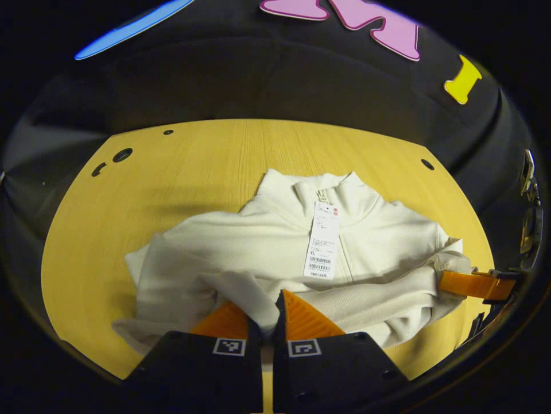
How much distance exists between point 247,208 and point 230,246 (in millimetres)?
61

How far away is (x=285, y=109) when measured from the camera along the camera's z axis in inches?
15.60

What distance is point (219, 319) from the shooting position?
0.273 ft

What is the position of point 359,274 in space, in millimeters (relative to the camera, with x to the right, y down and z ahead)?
(102, 92, 192)

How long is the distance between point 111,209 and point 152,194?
3.51 inches

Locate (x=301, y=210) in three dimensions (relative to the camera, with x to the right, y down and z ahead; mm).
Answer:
(35, 6, 243)

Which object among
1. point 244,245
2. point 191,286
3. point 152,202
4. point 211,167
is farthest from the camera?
point 211,167

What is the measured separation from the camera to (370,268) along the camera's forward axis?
0.652ft

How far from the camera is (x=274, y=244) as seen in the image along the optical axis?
207 millimetres

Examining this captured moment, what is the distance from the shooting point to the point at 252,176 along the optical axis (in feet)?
0.952

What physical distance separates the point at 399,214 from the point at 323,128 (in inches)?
11.96

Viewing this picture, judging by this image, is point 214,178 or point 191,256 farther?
point 214,178

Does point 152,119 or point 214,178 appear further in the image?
point 152,119

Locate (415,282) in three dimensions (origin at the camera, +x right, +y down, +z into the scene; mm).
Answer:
(164, 96, 149)

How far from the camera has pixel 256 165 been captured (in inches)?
12.16

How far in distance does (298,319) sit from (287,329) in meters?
0.012

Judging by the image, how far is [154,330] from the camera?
10.6cm

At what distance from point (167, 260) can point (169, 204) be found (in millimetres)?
112

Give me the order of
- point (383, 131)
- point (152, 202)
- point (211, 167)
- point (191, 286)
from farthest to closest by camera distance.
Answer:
point (383, 131) > point (211, 167) > point (152, 202) > point (191, 286)

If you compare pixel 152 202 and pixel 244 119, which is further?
pixel 244 119

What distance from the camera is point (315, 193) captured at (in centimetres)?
26.4

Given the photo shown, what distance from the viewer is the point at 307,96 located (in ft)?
1.167

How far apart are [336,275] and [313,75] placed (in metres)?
0.425
